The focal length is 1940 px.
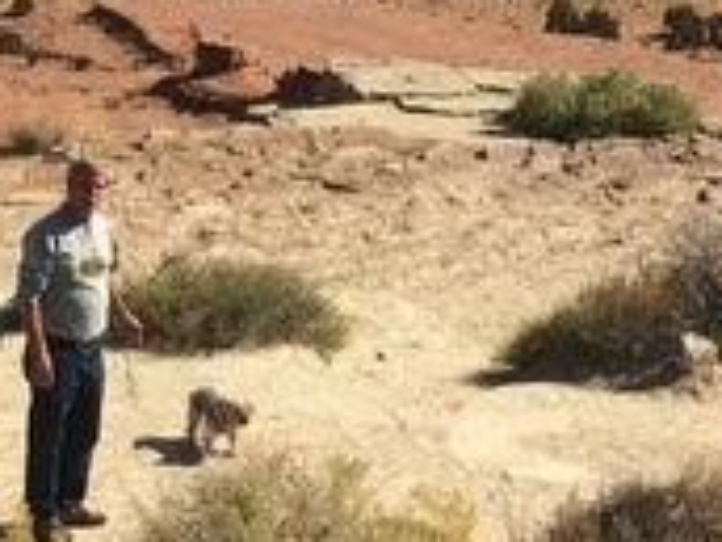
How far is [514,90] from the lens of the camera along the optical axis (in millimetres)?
20747

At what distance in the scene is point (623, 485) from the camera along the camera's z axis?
867 cm

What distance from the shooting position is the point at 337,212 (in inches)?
643

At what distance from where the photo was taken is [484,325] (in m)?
13.2

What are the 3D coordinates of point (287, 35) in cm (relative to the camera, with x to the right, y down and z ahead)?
(-99, -311, 2582)

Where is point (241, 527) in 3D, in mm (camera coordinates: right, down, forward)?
(-466, 993, 7500)

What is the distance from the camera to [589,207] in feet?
52.9

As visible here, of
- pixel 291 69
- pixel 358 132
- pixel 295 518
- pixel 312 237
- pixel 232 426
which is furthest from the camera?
pixel 291 69

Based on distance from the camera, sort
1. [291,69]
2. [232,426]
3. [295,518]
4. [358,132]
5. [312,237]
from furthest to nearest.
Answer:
[291,69]
[358,132]
[312,237]
[232,426]
[295,518]

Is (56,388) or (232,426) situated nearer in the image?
(56,388)

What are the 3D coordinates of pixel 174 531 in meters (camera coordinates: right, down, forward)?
(-0.73, 1.02, 7.56)

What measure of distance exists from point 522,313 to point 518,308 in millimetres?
136

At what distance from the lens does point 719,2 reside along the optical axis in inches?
1280

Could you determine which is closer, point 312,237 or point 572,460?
point 572,460

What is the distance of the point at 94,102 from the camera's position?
882 inches

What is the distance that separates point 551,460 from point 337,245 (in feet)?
18.4

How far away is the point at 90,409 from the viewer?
8243 millimetres

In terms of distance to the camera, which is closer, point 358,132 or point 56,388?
point 56,388

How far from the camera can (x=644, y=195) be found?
1638 cm

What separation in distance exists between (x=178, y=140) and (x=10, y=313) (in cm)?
678

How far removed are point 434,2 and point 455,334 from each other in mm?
18918

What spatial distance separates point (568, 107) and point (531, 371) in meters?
7.61

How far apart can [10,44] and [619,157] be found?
35.4 ft
